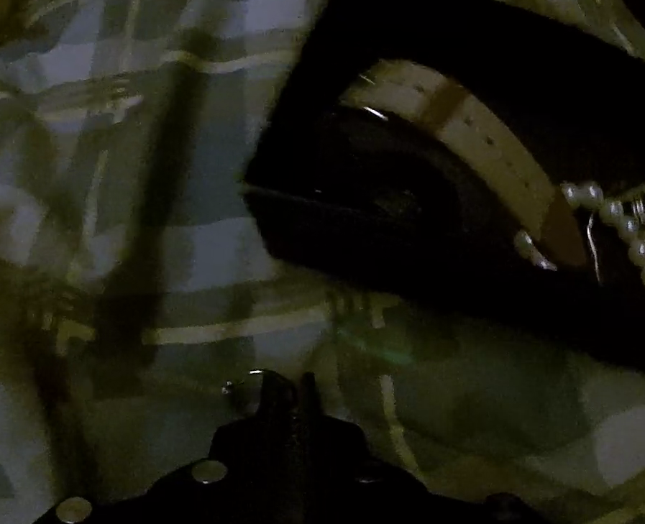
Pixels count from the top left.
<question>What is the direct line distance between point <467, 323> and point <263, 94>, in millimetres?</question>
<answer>Roughly 96 mm in a straight line.</answer>
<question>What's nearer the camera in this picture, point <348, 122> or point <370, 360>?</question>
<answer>It's point <348, 122>.</answer>
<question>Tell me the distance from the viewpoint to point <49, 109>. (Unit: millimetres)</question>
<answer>132 mm from the camera.</answer>
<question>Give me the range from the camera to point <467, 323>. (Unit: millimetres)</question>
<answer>The depth is 121 mm.</answer>
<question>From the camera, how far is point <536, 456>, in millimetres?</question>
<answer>It's about 106 mm away.</answer>
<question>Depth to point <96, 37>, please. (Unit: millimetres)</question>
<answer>Point <96, 37> sits about 142 mm away.</answer>
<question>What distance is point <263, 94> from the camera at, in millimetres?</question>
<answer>Depth: 137 mm.</answer>
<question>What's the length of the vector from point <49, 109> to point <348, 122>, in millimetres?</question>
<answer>Somewhere around 117 mm.</answer>
